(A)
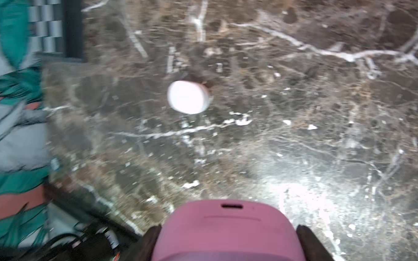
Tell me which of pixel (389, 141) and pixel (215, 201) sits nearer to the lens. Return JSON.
{"answer": "pixel (215, 201)"}
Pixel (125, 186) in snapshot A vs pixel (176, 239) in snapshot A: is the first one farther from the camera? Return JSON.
{"answer": true}
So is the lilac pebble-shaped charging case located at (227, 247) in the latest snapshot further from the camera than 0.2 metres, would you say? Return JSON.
{"answer": false}
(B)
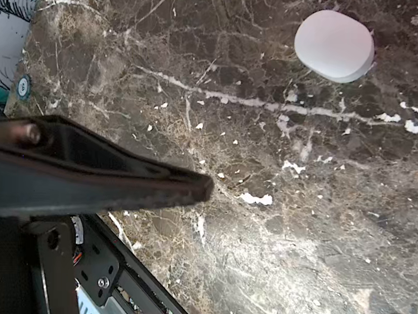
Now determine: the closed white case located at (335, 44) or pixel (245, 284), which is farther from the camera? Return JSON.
{"answer": "pixel (245, 284)"}
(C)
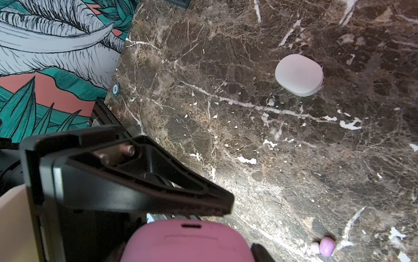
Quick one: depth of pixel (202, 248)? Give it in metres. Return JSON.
{"answer_m": 0.070}
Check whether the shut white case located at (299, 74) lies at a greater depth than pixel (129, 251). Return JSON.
{"answer": true}
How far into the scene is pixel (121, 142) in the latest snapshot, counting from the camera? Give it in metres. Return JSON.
{"answer_m": 0.114}
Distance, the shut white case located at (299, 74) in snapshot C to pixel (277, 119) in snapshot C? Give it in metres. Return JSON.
{"answer_m": 0.063}
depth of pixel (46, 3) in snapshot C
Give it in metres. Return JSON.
{"answer_m": 0.421}
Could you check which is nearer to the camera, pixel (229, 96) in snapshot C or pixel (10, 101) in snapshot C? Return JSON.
{"answer": "pixel (229, 96) in snapshot C"}
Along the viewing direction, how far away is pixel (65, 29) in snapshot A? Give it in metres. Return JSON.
{"answer_m": 0.404}
